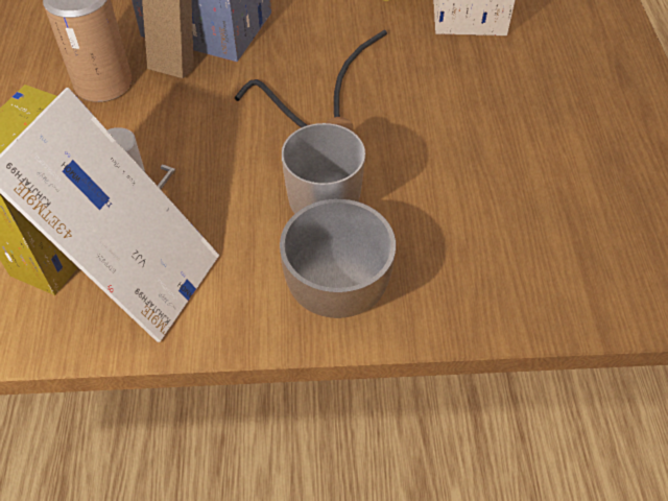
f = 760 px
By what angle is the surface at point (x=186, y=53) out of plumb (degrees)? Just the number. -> 0
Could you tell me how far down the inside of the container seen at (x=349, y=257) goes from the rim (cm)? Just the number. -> 4.7
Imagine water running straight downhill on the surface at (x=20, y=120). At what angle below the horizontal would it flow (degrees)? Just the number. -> 0
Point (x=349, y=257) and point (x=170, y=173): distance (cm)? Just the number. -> 21.2
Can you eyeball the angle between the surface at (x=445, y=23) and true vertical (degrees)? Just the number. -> 0
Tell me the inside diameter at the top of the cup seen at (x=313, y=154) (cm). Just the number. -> 7.6
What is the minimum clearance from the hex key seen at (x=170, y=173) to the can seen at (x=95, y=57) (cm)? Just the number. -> 12.1
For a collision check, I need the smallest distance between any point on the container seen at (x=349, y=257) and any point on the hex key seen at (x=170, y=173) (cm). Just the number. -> 15.8
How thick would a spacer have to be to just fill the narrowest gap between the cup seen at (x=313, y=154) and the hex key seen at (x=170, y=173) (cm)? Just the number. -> 12.3
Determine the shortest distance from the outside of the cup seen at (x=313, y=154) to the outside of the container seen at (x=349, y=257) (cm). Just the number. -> 0.5
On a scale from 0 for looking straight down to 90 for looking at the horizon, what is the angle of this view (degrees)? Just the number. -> 36
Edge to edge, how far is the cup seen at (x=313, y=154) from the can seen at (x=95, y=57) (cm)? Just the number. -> 23.4
